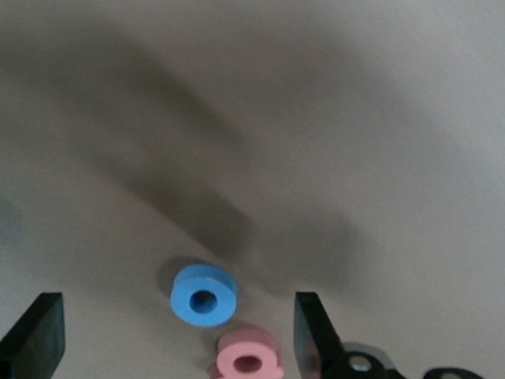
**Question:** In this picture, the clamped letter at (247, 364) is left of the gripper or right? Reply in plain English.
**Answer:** Going by the photo, right.

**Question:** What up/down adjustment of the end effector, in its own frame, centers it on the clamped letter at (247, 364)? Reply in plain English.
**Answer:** Around 3.4 cm down, I think.

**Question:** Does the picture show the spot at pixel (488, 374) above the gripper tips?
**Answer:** No.

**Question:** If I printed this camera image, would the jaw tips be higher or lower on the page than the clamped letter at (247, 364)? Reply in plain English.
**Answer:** In the camera image, the jaw tips appear higher than the clamped letter at (247, 364).

